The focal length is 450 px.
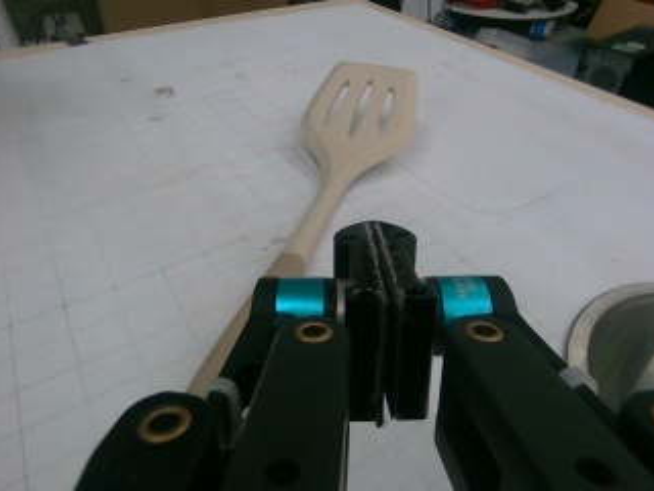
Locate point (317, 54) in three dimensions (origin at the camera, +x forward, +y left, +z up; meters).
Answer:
(0.482, 0.010, 0.208)

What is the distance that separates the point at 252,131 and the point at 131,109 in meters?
0.115

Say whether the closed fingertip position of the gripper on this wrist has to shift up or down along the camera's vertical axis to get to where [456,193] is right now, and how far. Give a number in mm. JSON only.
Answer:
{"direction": "up", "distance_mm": 40}

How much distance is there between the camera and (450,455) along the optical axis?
0.068 m

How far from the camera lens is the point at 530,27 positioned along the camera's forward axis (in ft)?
8.421

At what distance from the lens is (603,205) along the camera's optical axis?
28.1cm

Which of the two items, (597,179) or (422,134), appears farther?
(422,134)

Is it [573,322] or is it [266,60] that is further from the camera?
[266,60]

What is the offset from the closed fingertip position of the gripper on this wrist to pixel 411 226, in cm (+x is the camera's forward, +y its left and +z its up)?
(15.1, -4.2, 1.8)

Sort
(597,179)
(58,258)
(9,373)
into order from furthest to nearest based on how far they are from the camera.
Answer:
(597,179) > (58,258) > (9,373)

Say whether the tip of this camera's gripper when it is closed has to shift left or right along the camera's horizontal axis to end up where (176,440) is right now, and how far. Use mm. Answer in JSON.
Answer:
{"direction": "left", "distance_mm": 25}

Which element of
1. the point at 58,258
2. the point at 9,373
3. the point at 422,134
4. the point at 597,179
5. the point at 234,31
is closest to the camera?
the point at 9,373

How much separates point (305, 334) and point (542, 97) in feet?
1.383

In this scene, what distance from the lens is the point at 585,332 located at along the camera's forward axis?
0.673ft

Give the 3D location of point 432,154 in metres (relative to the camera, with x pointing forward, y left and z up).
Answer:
(0.325, -0.077, 0.067)

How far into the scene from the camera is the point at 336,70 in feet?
1.100

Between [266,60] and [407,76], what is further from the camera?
[266,60]

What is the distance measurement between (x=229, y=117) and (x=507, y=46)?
2540 mm

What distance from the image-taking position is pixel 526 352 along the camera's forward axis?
0.199ft

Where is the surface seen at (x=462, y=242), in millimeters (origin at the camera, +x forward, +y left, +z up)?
(253, -77, 2)

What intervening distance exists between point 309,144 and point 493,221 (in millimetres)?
132

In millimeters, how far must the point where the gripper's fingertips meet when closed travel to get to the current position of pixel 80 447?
133

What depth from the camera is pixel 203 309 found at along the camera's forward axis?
215 mm

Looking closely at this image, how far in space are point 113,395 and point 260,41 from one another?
44.4 centimetres

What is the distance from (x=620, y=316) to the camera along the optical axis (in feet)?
0.692

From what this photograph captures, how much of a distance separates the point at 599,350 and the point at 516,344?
0.168 metres

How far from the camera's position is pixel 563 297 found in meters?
0.223
